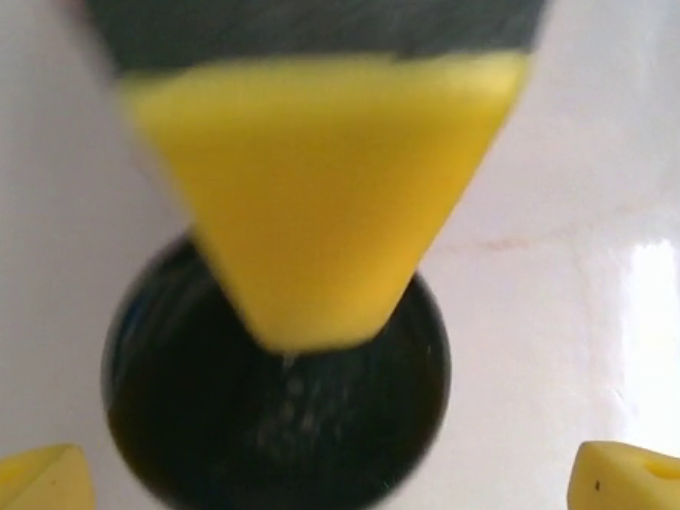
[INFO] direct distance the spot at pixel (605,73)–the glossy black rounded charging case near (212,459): 220 millimetres
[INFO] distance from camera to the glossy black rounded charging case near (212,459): 78 millimetres
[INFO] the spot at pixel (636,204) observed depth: 219 millimetres
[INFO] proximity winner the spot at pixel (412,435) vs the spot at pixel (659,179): the spot at pixel (412,435)
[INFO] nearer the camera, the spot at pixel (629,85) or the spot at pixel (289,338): the spot at pixel (289,338)
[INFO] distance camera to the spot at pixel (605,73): 236 millimetres
